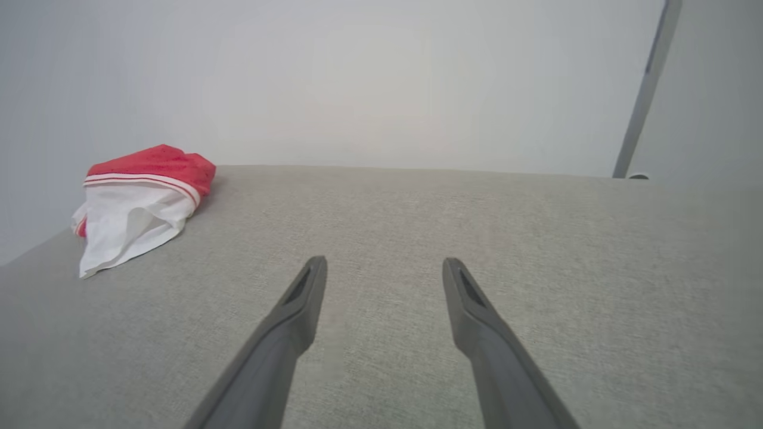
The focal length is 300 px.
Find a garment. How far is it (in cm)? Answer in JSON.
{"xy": [139, 202], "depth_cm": 36.0}
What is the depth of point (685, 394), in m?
0.152
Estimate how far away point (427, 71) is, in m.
0.556
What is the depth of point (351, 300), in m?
0.236
